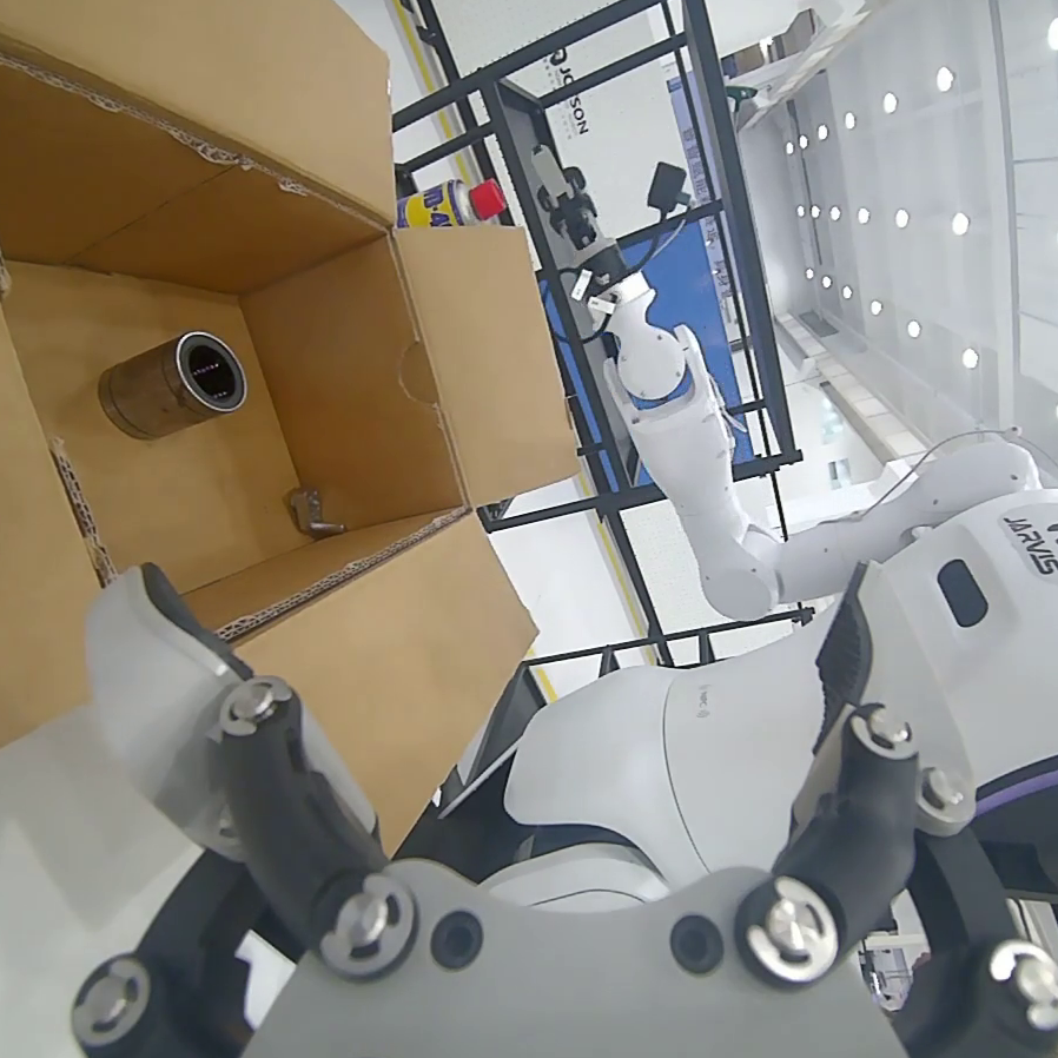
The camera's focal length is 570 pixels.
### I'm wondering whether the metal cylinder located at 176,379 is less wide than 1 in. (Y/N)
N

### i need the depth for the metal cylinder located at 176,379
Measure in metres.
The metal cylinder located at 176,379 sits about 0.322 m away.

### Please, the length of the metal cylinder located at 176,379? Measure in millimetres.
Maybe 86 mm.

